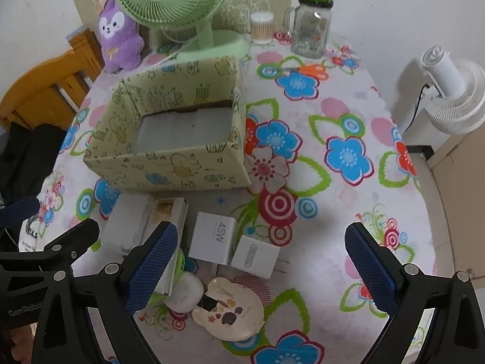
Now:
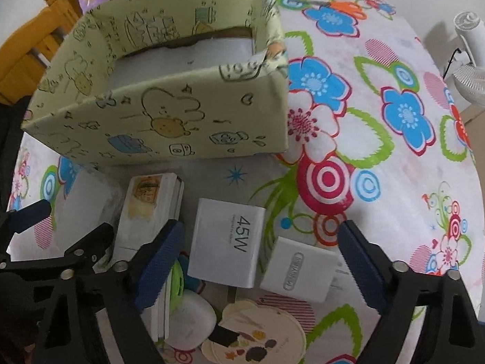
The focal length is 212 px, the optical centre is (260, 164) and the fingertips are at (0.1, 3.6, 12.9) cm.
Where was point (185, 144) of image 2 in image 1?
[190, 181]
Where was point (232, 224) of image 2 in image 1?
[215, 226]
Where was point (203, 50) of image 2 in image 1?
[202, 117]
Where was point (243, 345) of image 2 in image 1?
[220, 310]
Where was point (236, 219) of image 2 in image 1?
[218, 224]
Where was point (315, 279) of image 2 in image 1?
[265, 262]
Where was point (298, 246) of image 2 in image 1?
[254, 241]
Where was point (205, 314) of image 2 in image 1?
[197, 285]
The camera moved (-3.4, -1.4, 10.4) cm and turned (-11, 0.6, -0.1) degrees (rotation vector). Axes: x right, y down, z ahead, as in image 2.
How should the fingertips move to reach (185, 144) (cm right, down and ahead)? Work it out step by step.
Same point in image 1: (190, 181)
Lens distortion: small
Without the rotation = (190, 181) rotated by (11, -0.6, 0.1) degrees = (187, 140)
Shift in y = 140 - 144 = -4 px, too small to triangulate
Estimated depth: about 13.1 cm
Right of the camera: about -4.9 cm
Down from the camera: about -1.3 cm
From the fingertips = (right, down, depth) - fingertips = (-4.9, -1.3, 13.1) - (0.1, 3.6, 12.9) = (-5.0, -4.9, 0.2) cm
Between the fingers? no
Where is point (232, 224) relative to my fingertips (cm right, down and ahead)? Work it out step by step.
Same point in image 1: (215, 226)
Lens distortion: small
Without the rotation = (215, 226) rotated by (11, -0.6, 0.1) degrees = (214, 184)
Shift in y = 184 - 224 = -40 px
Pixels from centre = 184 - 164 = 20 px
Depth = (focal length * move down - pixels from centre * move ahead) / shift = (212 * (-1.4) - 20 * 10.4) / (-40) = (-296.8 - 208) / (-40) = -504.8 / (-40) = 12.6 cm
Right of the camera = (x - centre x) * depth / focal length = (232 - 260) * 12.6 / 212 = -1.7 cm
Down from the camera = (y - centre y) * depth / focal length = (224 - 164) * 12.6 / 212 = 3.6 cm
From the fingertips = (right, down, depth) - fingertips = (-1.7, 3.6, 12.6) - (0.1, 3.6, 12.9) = (-1.8, 0.0, -0.3) cm
Between the fingers? yes
